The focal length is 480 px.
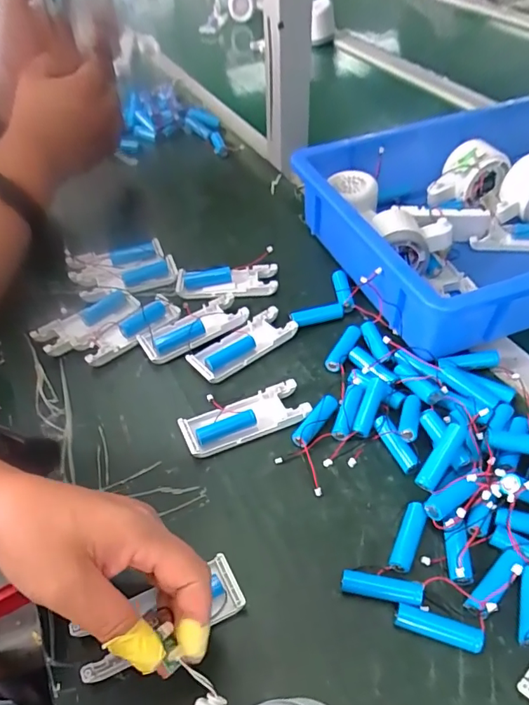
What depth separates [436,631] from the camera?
10.28 inches

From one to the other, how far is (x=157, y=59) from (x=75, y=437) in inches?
35.68

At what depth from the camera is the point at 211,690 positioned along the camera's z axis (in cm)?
21.1

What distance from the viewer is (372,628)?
0.887ft

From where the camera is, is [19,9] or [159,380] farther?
[19,9]

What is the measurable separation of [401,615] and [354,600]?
0.101 ft

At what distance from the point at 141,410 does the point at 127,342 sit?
0.284 feet

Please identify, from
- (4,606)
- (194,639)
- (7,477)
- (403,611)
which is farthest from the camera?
(4,606)

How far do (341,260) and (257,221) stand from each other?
0.406 ft

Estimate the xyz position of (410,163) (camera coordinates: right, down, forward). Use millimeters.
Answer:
(164, -195, 600)

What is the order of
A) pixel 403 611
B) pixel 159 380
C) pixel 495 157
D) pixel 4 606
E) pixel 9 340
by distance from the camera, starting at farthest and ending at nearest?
pixel 4 606
pixel 495 157
pixel 9 340
pixel 159 380
pixel 403 611

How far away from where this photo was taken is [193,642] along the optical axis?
0.212 m

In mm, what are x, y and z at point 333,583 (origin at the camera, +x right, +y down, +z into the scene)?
(46, 158, 291)

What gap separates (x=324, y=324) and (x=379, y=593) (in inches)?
10.41

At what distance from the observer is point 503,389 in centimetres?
39.2

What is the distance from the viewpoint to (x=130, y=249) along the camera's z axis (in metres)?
0.557

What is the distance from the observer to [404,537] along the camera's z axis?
30.5cm

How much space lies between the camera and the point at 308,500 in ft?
1.115

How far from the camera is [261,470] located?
35.7 cm

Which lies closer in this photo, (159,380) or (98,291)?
(159,380)

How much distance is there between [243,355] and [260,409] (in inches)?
2.33

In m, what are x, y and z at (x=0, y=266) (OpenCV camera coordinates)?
(-0.275, -0.077, 0.519)

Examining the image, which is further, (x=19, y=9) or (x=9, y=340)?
(x=19, y=9)
